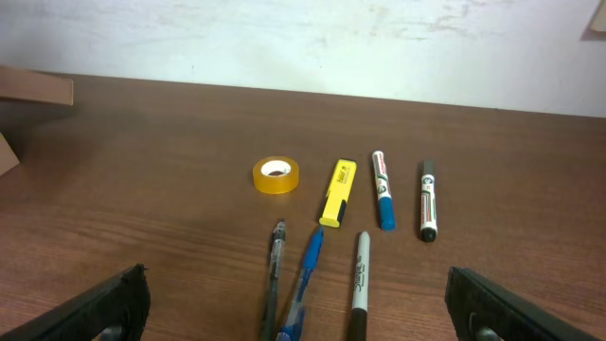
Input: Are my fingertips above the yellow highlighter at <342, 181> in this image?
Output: No.
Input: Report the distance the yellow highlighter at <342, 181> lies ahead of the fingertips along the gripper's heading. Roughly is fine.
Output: 26 cm.
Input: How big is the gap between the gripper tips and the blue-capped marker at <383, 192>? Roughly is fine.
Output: 27 cm.
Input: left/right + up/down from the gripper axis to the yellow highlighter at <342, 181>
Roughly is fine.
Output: 5 cm right, 9 cm down.
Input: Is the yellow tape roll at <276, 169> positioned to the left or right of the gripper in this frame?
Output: Left.
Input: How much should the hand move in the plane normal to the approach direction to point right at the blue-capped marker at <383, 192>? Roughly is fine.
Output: 9 cm right, 10 cm down.
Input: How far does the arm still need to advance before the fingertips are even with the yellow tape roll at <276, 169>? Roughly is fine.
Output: 28 cm.
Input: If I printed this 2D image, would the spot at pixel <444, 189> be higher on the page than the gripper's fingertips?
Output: Yes.
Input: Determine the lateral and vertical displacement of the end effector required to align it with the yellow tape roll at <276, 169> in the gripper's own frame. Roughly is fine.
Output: 3 cm left, 9 cm down.
